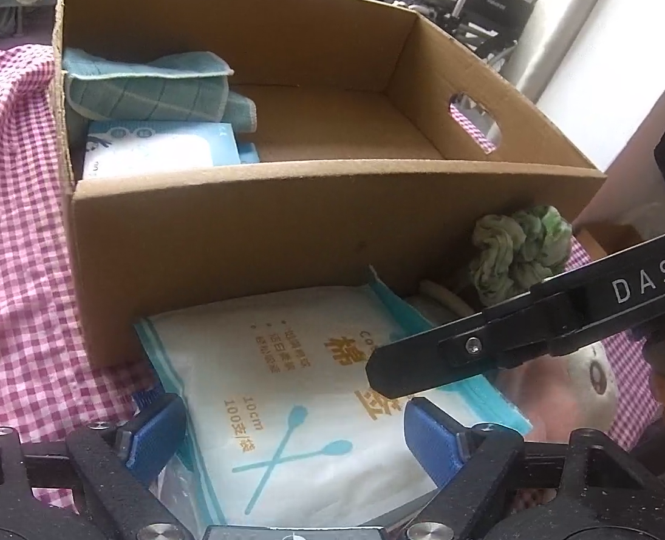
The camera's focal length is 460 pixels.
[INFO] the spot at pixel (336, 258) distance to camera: 208 millimeters
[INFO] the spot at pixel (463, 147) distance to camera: 424 millimeters
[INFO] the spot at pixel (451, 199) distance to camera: 218 millimeters
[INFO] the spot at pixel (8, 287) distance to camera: 200 millimeters
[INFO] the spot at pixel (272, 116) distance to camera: 384 millimeters
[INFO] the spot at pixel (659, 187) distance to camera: 1108 millimeters
